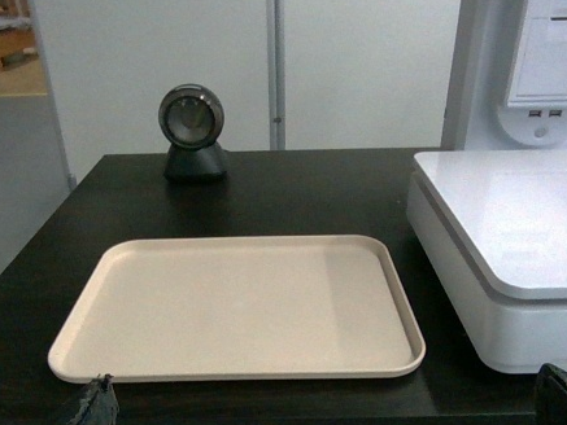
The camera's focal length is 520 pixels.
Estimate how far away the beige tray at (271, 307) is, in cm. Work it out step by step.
True size ≈ 30.3 cm
Endpoints: (72, 311), (408, 305)
Size in pixels = √((408 - 72)² + (311 - 305)²) = 336 px
Depth = focal length × true size / size in pixels = 520 × 30.3 / 336 = 46.9 cm
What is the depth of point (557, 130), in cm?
63.6
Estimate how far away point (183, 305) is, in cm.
49.2
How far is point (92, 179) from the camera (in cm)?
77.8
